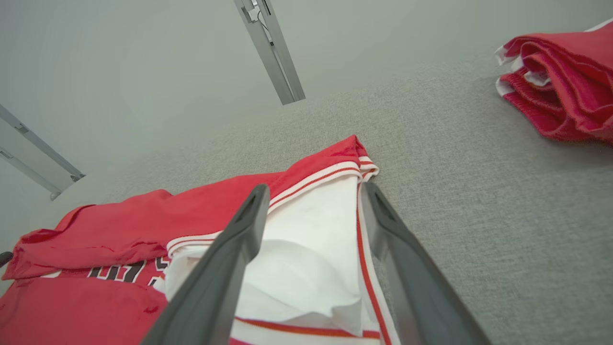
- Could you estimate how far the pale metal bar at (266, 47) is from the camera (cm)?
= 61.0
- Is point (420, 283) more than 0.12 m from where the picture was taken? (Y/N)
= N.
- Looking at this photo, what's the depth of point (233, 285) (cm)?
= 7.0
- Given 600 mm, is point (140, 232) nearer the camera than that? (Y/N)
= Y.
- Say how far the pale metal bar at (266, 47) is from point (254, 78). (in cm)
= 9.2
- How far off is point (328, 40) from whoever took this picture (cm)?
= 58.4
